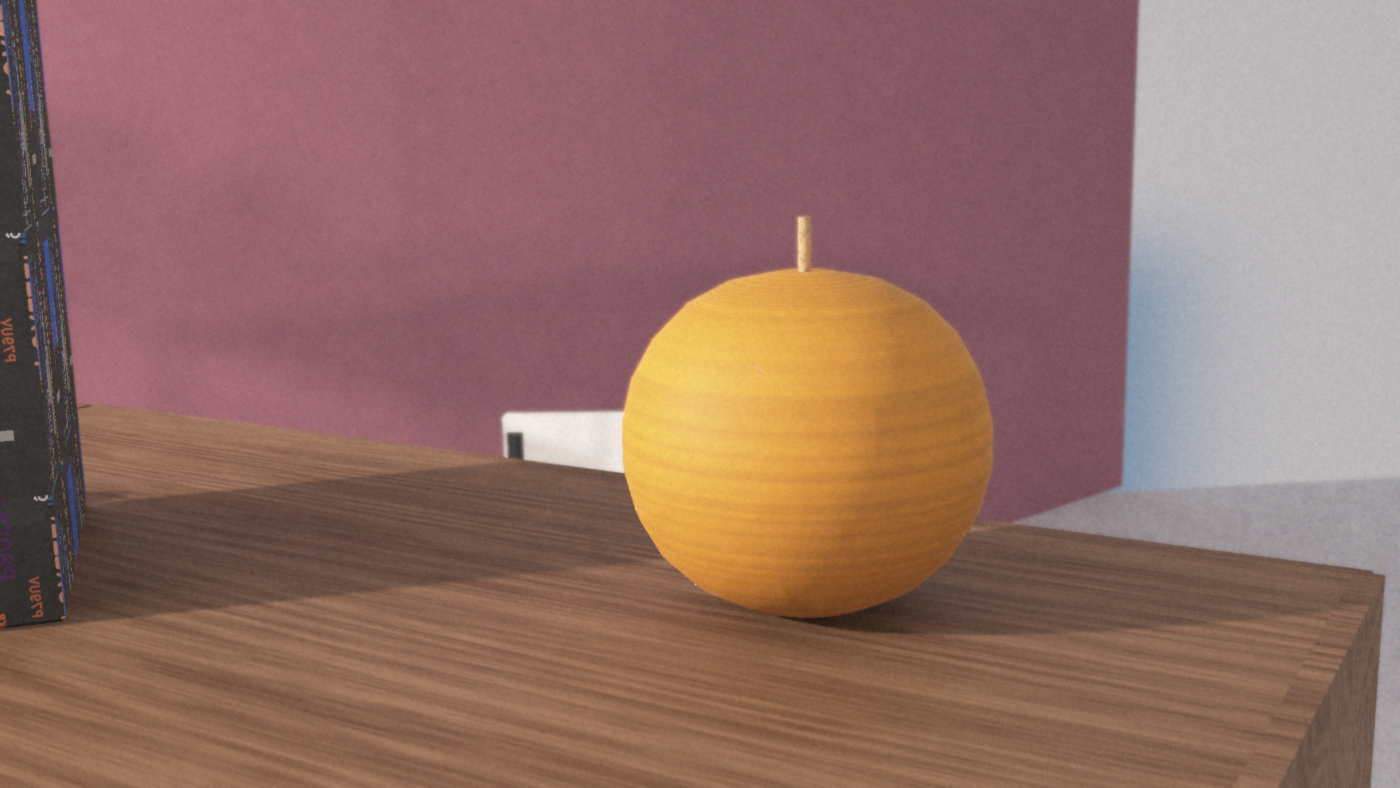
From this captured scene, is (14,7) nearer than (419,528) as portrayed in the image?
Yes

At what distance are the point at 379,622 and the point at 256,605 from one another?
0.029 m

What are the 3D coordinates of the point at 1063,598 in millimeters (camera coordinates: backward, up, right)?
(-299, -40, 71)

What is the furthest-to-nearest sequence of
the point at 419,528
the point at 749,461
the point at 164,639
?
the point at 419,528
the point at 164,639
the point at 749,461

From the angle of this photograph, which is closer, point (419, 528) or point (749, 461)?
point (749, 461)

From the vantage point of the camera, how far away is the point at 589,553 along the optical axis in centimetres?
33.5

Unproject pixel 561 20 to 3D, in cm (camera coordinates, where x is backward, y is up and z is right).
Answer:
(-346.8, 85.1, -31.6)

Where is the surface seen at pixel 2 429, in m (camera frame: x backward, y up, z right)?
(-0.287, -0.007, -0.131)

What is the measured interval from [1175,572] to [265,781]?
18.6cm

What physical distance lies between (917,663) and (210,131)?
2903mm

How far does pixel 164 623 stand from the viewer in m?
0.295

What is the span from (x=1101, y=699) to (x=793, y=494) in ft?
0.199

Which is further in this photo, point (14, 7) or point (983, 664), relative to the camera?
point (14, 7)

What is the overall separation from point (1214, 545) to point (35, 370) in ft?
15.413

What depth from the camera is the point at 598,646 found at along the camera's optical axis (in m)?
0.278

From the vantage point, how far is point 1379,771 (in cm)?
309.5

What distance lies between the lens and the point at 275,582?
0.319 meters

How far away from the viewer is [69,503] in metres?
0.331

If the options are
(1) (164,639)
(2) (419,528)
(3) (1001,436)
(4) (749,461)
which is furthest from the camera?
(3) (1001,436)

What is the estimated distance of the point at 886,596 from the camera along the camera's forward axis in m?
0.278

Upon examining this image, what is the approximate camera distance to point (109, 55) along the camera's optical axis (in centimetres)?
279.2

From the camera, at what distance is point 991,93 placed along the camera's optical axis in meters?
4.570

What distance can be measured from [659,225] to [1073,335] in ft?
6.120
